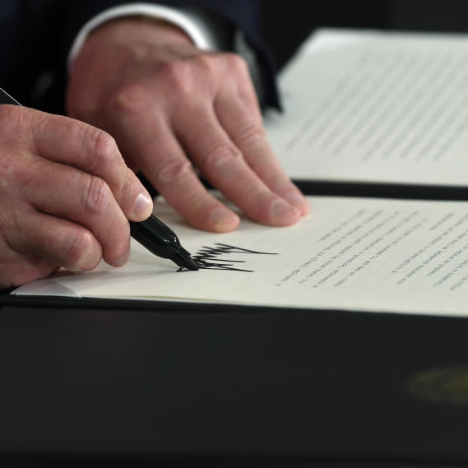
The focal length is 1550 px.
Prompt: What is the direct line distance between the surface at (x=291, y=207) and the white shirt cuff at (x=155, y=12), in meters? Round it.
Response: About 0.21 m, straight-line.

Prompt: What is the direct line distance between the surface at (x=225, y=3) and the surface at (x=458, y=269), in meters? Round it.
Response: About 0.31 m, straight-line.

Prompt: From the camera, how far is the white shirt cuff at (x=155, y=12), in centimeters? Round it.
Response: Depth: 89 cm.

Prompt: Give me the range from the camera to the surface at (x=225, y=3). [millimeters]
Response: The surface at (x=225, y=3) sits about 918 mm away.

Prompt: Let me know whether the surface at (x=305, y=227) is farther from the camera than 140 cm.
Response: No.

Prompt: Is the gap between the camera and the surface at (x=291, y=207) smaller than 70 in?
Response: Yes.

